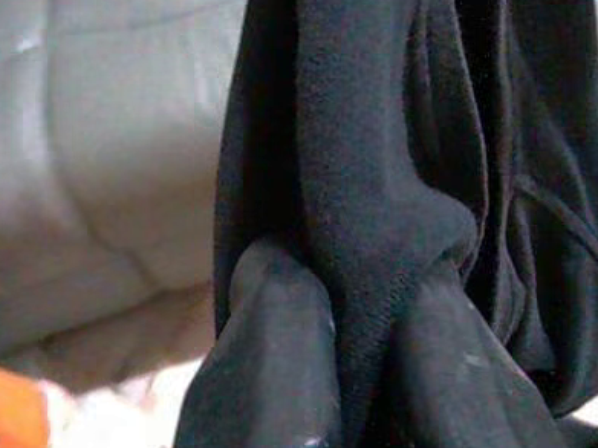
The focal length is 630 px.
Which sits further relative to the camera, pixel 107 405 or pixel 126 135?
pixel 107 405

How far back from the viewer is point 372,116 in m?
0.079

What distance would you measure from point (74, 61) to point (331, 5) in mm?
672

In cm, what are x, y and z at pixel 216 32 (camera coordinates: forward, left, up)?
(67.5, 9.1, 20.9)

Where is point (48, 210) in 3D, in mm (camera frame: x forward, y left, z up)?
(623, 254, 14)

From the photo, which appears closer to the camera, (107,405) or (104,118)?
(104,118)

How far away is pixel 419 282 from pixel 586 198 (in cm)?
12.7

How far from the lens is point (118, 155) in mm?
616

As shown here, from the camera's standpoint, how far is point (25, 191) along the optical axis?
61.3cm

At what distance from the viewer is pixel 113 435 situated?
2.947 ft

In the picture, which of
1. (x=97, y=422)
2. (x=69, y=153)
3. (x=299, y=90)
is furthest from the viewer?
(x=97, y=422)

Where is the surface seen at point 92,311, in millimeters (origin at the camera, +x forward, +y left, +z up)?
(847, 285, -120)

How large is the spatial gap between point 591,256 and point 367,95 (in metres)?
0.127

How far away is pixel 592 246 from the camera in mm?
177

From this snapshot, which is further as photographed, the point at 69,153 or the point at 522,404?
the point at 69,153

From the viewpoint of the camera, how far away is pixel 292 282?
0.071m

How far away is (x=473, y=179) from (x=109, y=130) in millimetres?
557

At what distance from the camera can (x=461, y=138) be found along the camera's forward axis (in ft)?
0.364

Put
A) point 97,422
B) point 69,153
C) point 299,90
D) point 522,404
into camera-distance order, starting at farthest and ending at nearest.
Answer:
point 97,422, point 69,153, point 299,90, point 522,404

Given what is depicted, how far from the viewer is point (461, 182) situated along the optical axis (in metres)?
0.113

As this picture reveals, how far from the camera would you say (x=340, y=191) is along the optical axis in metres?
0.074

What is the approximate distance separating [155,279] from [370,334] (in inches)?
31.19
